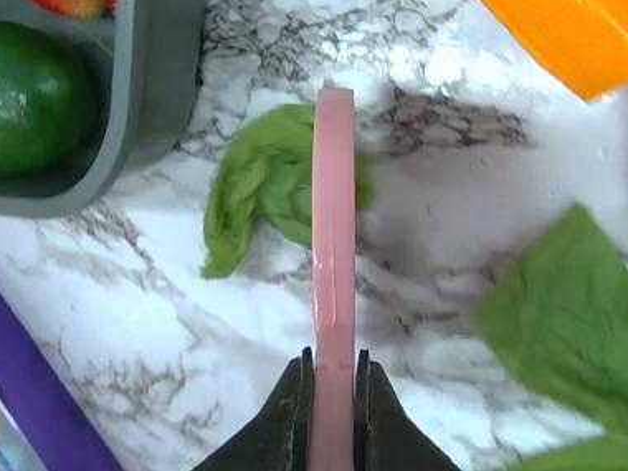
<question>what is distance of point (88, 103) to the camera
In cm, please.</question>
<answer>31.0 cm.</answer>
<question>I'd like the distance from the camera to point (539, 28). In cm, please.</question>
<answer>17.0 cm.</answer>
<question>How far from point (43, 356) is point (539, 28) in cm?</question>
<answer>34.7 cm.</answer>
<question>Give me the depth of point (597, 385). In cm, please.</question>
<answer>22.8 cm.</answer>
